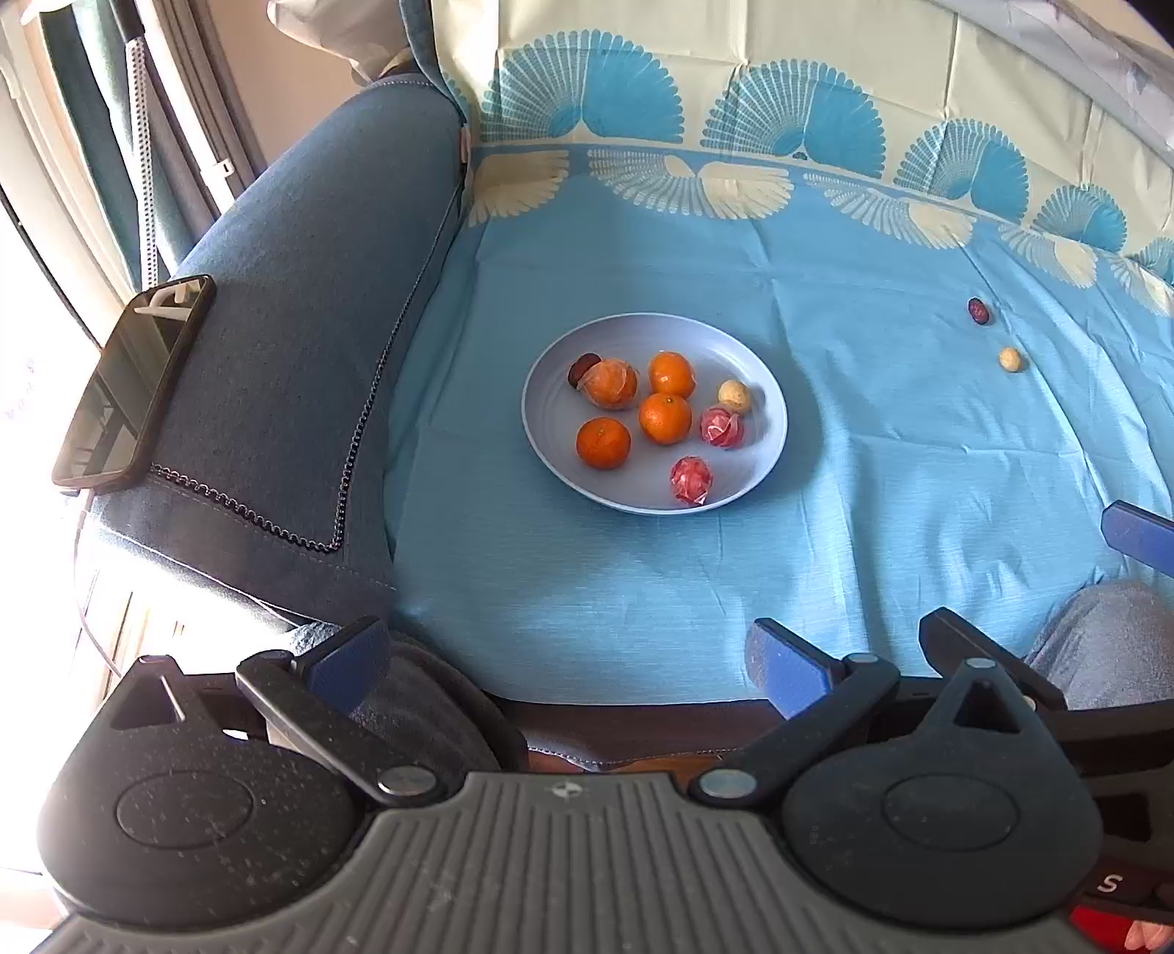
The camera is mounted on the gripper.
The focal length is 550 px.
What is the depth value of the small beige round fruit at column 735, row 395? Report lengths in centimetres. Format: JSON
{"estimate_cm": 40.1}

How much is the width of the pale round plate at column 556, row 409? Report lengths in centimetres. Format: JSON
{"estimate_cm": 19.8}

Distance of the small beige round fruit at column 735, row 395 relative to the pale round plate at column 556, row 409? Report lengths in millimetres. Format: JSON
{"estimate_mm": 138}

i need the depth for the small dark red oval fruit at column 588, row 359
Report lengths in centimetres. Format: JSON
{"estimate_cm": 42.9}

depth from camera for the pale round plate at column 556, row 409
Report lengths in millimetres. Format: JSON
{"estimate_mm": 413}

